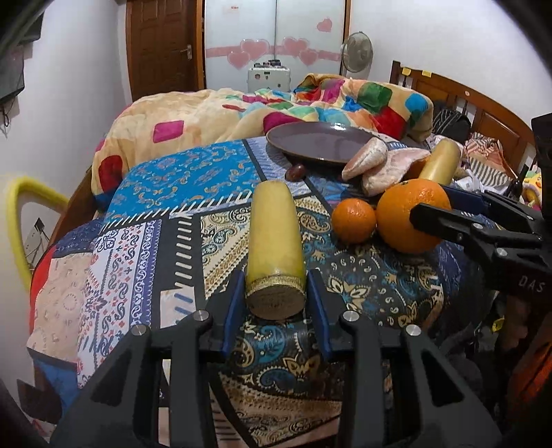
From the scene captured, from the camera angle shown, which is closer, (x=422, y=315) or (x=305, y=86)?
(x=422, y=315)

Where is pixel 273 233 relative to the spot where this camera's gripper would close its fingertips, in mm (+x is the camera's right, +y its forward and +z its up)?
(-2, 2, 27)

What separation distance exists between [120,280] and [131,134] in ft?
1.87

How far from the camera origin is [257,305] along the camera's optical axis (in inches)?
4.33

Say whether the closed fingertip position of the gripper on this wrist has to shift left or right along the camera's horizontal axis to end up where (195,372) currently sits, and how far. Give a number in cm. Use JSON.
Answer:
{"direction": "left", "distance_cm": 2.5}

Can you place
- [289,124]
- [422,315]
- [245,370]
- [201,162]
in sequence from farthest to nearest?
[289,124] > [201,162] > [422,315] > [245,370]

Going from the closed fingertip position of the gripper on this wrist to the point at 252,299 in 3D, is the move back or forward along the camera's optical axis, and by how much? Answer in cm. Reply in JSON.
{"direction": "back", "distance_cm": 2.2}

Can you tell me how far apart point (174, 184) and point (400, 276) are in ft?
0.86

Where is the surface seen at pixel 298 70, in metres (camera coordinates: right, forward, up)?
(0.219, 1.746, 1.543)

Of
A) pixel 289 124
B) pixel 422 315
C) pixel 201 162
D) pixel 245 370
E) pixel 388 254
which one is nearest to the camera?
pixel 245 370

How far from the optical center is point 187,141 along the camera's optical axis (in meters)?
0.48

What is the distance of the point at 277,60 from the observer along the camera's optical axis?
4.863ft

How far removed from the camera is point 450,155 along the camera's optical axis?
17.0 cm

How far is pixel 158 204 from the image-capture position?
20.9 cm

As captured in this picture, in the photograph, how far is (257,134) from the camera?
49.3 cm

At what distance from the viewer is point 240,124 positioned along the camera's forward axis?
1.624 feet

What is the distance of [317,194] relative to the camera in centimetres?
21.9

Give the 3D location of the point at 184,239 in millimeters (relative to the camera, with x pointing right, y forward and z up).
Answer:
(-79, 170, -15)

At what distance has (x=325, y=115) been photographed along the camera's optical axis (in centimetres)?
62.5

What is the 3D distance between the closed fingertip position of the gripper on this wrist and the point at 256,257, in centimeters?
2.0

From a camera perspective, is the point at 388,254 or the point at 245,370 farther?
the point at 388,254

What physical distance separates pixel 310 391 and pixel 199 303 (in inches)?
3.50

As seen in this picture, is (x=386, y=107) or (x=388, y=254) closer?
(x=388, y=254)

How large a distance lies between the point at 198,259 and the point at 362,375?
0.451 feet

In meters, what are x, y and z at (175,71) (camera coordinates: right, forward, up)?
(-1.179, 1.807, 1.756)

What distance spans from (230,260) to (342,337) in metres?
0.10

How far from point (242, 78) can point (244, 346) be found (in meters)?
2.18
